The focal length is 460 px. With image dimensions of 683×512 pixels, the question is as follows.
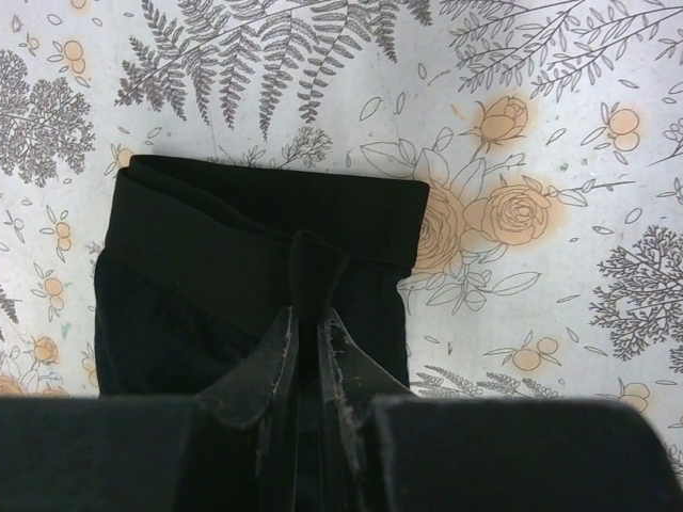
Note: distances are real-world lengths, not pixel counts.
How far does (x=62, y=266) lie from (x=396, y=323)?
0.193 metres

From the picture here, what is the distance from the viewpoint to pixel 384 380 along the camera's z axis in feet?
0.293

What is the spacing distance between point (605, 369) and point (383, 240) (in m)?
0.113

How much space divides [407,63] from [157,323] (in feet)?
0.555

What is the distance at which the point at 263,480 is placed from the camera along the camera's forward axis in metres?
0.068

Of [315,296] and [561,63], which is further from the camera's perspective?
[561,63]

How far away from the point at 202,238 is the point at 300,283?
88 mm

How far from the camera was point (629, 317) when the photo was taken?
203mm

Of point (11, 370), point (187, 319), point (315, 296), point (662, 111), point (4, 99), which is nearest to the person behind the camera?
point (315, 296)

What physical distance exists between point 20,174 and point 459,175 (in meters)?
0.238

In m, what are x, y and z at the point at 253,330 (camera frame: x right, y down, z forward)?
(-0.041, 0.034, 0.212)

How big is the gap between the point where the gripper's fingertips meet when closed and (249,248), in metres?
0.065

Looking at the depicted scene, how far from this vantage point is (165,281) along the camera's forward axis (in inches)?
8.63

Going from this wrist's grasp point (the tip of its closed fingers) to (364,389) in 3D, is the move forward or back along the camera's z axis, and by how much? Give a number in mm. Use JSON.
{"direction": "back", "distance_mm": 65}

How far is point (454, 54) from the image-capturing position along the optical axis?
7.64 inches

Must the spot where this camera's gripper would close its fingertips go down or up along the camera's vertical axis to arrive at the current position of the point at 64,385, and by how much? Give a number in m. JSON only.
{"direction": "down", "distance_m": 0.061}

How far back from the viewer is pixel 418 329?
0.222m

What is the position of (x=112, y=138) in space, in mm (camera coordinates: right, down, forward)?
(-120, -61, 233)

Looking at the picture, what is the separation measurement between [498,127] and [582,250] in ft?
0.205

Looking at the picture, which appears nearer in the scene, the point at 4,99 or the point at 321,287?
the point at 321,287

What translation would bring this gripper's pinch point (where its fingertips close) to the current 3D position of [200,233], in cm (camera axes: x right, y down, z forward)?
(-5.4, -3.1, 5.8)

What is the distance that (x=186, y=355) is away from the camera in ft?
0.740

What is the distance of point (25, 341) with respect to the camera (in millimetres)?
275

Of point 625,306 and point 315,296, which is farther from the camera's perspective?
point 625,306

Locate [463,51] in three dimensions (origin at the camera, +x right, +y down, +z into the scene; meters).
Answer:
(0.050, -0.084, 0.193)

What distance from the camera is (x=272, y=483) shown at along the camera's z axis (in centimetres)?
8.0

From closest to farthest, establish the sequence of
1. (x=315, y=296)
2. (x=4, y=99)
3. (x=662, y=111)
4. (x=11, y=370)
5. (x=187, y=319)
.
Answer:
(x=315, y=296) → (x=662, y=111) → (x=187, y=319) → (x=4, y=99) → (x=11, y=370)
